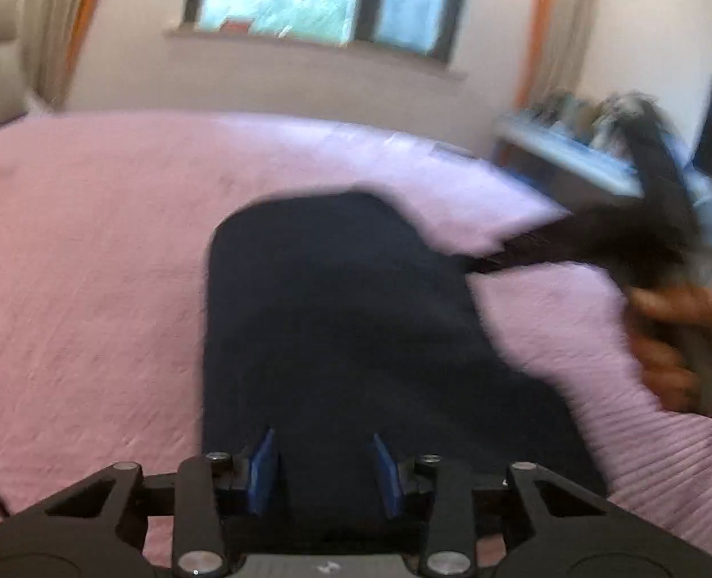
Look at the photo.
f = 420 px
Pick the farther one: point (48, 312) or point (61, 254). point (61, 254)
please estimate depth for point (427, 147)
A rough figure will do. 64 inches
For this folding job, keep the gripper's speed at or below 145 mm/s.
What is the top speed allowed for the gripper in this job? 145 mm/s
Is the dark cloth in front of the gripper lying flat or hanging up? The dark cloth is lying flat.
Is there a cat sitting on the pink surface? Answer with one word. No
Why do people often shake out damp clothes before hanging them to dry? Shaking them out helps remove creases so they dry smoother.
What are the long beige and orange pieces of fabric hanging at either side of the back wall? Curtains
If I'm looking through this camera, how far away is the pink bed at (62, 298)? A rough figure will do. 13 inches
